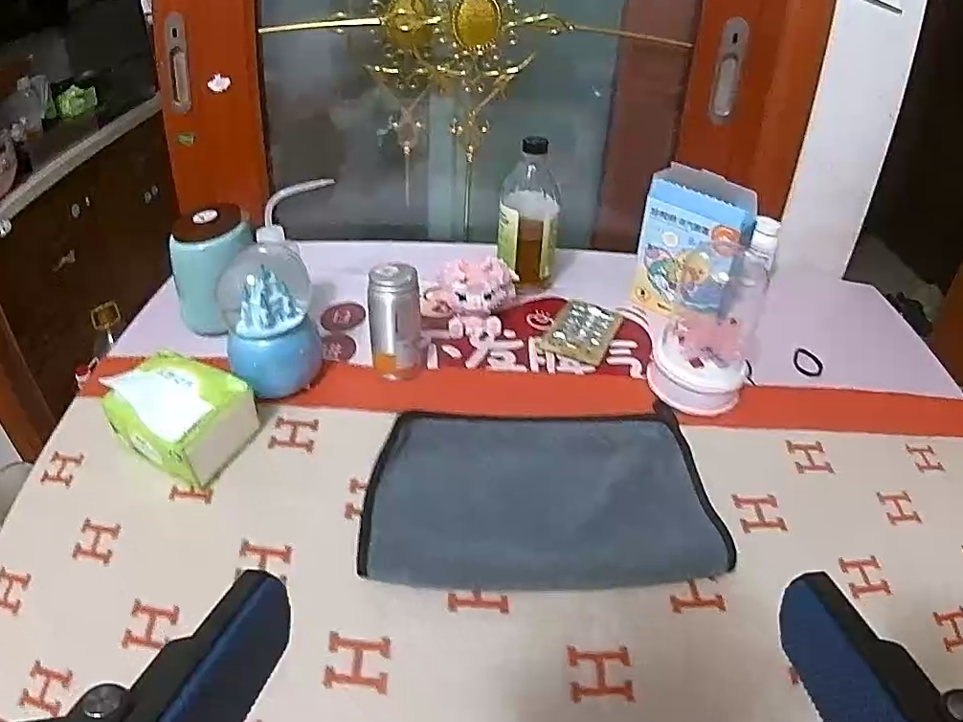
1. How wide is the bottle at (x=529, y=195) where the fingers would close on it?
To fit around the bottle at (x=529, y=195), the fingers should spread 0.071 meters.
2. Estimate, in the real 3D scene, the distance from the silver can at (x=391, y=282) to the green tissue pack at (x=178, y=412).
Taking depth into account, the silver can at (x=391, y=282) and the green tissue pack at (x=178, y=412) are 0.233 meters apart.
3. In this picture, how far from the camera is the blue snow globe?
Measured from the camera, the blue snow globe is 0.515 meters away.
4. Which is closer to where the photo was taken from, the bottle at (x=529, y=195) or the silver can?
Between the bottle at (x=529, y=195) and the silver can, the lens is nearest to the silver can.
